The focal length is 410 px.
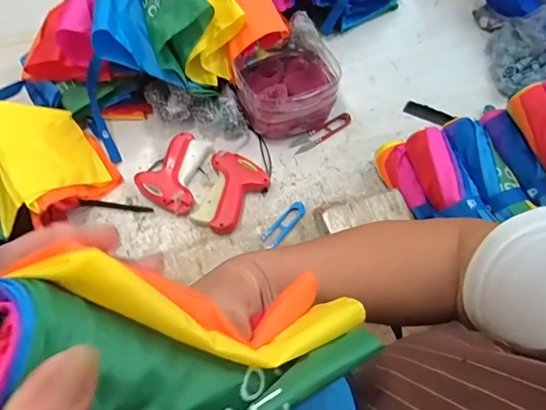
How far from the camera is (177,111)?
26.00 inches

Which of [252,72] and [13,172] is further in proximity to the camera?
[252,72]

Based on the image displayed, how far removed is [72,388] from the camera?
13.8 centimetres

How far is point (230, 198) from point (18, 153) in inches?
11.52

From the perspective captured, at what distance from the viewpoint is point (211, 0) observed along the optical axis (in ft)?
1.985

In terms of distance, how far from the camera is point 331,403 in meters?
0.234

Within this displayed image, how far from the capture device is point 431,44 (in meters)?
0.789

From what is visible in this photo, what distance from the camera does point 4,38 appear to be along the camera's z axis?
880 mm

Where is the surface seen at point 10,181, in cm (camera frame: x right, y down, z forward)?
(-33.6, -3.3, 54.2)

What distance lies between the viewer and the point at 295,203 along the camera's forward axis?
613 mm

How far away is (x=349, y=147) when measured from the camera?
662mm

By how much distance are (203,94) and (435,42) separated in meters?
0.491

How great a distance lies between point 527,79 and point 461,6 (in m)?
0.246

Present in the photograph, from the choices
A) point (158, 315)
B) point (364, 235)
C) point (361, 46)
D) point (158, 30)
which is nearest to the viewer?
point (158, 315)

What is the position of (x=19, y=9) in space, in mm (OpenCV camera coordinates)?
(-573, -445, 914)

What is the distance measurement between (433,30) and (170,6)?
0.540m

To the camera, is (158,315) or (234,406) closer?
(158,315)

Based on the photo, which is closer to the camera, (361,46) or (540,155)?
(540,155)

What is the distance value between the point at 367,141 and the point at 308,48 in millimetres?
195

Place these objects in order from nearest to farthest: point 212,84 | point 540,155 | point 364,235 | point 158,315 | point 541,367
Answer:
point 158,315 → point 541,367 → point 364,235 → point 540,155 → point 212,84

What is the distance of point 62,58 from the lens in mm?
643

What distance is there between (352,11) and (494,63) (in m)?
0.289

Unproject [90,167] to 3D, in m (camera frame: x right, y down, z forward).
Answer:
(-0.272, -0.059, 0.623)
